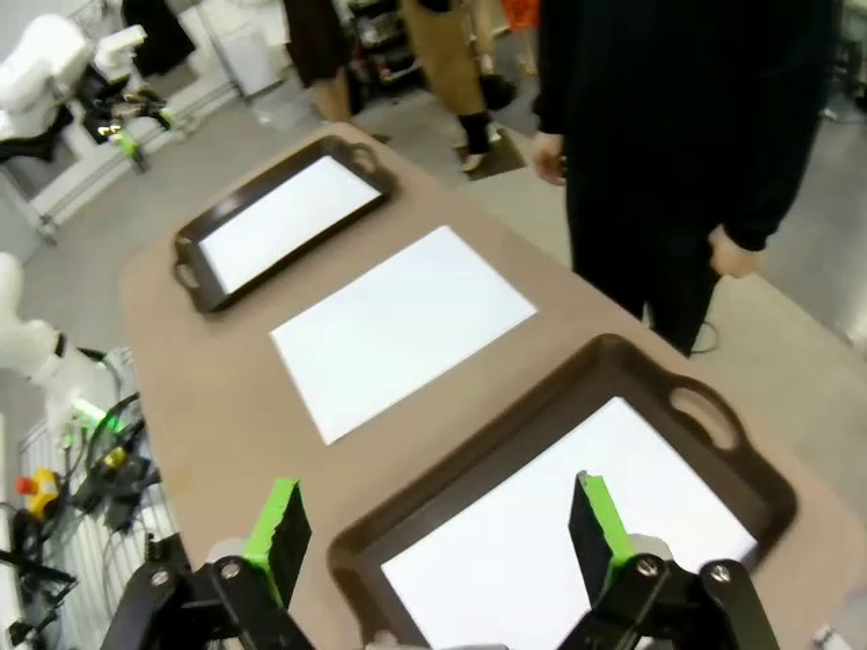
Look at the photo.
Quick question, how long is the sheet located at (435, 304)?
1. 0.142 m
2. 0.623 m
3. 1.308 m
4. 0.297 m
4

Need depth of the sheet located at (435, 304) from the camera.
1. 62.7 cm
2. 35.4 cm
1

